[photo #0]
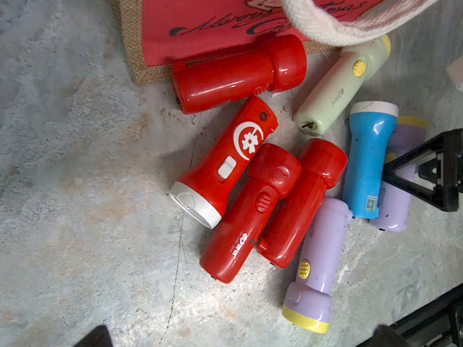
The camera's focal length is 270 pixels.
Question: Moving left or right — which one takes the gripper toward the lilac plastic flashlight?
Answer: right

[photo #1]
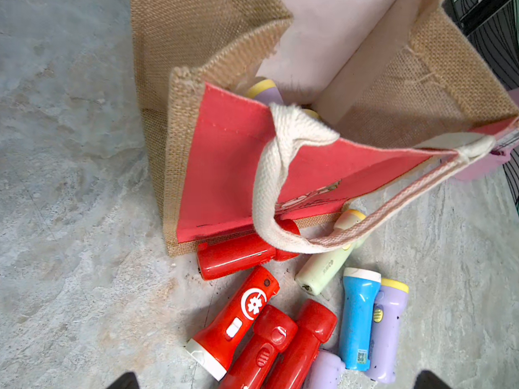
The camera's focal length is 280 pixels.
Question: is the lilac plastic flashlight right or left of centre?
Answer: right

